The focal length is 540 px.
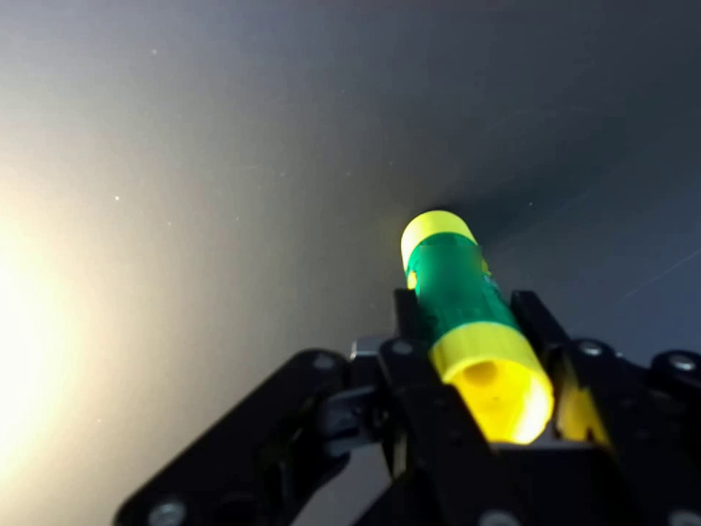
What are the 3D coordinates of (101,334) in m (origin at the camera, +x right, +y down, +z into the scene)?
(-0.115, 0.033, 0.253)

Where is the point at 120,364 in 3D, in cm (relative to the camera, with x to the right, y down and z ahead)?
(-11.0, 4.8, 26.0)

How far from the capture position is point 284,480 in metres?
0.101

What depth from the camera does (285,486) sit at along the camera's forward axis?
0.333 ft

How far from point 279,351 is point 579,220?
5.98 inches

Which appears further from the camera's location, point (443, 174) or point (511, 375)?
point (443, 174)

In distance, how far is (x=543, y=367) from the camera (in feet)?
0.445

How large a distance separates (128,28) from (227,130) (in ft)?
0.161

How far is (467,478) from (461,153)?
0.168 m

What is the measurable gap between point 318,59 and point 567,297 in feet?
0.515

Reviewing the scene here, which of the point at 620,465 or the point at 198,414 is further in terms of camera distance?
the point at 198,414

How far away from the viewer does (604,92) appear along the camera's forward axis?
215 millimetres

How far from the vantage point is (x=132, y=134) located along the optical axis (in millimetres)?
217

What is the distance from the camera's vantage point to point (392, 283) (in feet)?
0.810

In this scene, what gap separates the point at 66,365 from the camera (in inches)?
10.23

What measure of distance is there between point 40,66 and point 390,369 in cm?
18.1

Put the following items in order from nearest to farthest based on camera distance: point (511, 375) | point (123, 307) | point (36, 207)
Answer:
point (511, 375) → point (36, 207) → point (123, 307)

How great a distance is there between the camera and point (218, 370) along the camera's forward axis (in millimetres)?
263

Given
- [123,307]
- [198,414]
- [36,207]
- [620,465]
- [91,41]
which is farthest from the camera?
[198,414]

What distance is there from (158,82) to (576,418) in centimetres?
18.7

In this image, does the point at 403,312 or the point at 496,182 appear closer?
the point at 403,312

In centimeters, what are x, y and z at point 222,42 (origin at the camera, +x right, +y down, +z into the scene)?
(-4.8, -8.3, 20.4)

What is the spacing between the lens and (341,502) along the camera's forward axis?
30.2cm
